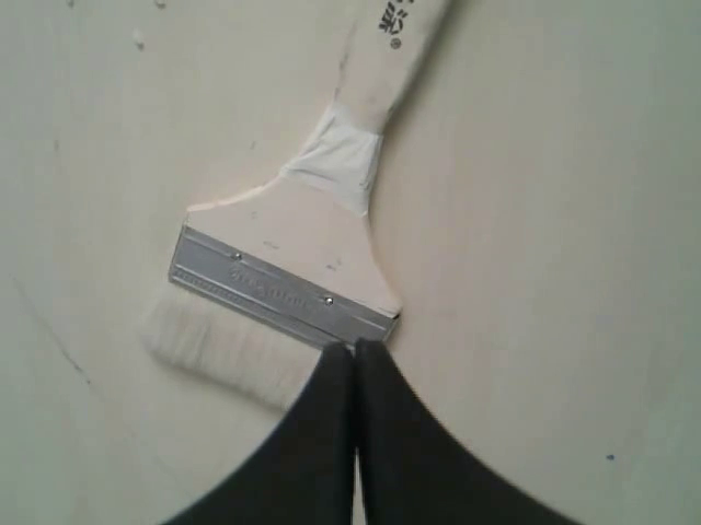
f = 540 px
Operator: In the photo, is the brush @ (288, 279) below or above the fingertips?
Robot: Above.
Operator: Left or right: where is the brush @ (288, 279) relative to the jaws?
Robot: Left.
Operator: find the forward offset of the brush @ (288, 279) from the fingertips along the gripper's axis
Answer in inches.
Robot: 4 inches.
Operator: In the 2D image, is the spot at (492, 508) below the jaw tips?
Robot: Yes.
